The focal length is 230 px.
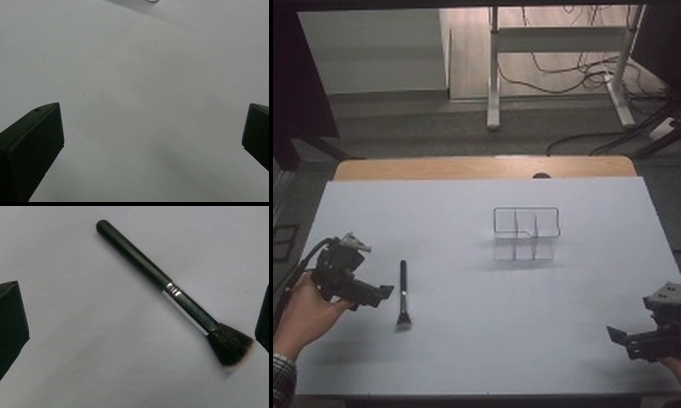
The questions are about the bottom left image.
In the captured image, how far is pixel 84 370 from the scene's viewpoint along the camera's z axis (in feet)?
0.55

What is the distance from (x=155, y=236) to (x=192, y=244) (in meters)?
0.03

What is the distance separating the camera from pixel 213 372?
0.562ft

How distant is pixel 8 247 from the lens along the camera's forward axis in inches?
7.13

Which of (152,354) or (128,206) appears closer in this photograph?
(152,354)

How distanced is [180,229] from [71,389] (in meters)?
0.15

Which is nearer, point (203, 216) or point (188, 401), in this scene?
point (188, 401)

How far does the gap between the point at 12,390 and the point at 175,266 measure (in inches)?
5.97

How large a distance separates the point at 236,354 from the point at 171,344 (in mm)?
45

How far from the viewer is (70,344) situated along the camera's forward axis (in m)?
0.17

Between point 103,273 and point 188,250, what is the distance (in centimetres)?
7.1

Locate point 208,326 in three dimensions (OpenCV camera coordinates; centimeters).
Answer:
(5.3, 1.4, 16.8)

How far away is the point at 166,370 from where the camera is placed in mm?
170

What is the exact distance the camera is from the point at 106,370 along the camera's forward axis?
0.17 meters

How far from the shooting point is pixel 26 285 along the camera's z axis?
176mm

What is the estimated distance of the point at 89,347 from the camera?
170mm

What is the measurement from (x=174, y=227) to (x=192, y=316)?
0.07 metres

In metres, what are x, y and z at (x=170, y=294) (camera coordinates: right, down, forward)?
(0.026, -0.009, 0.175)

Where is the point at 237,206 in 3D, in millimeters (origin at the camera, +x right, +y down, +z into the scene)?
(86, -84, 197)

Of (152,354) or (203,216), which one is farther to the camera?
(203,216)

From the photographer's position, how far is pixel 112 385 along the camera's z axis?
16.6cm
